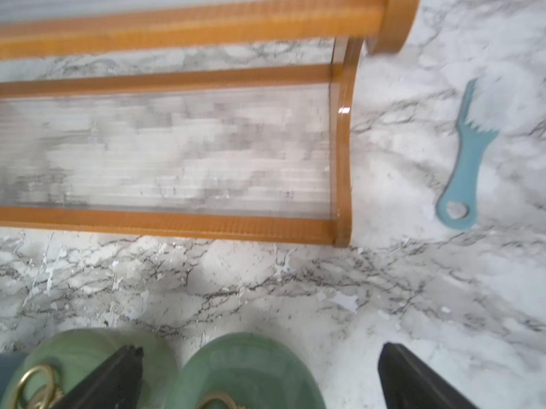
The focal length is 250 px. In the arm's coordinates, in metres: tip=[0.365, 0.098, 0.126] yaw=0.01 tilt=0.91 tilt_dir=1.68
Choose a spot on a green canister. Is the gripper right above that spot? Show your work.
Green canister: at (245, 388)
Spot straight below the gripper: (272, 359)
Offset right in the picture ≈ -0.012 m
Offset up in the picture ≈ -0.011 m
Picture right, in the arm's axes = (cos(yaw), sin(yaw)) = (cos(0.01), sin(0.01)) = (1.000, 0.010)
Picture up, in the arm's axes = (-sin(yaw), cos(yaw)) = (-0.010, 1.000)
Move = offset right * picture right + offset up * picture up = -0.012 * (1.000, 0.010) + (-0.011) * (-0.010, 1.000) = (-0.012, -0.011) m
New position = tip + move = (0.365, 0.098) + (-0.012, -0.011) = (0.353, 0.087) m
Distance to move = sqrt((-0.012)^2 + (-0.011)^2) = 0.016 m
Lined up (within 0.02 m)? 0.016 < 0.02, so yes
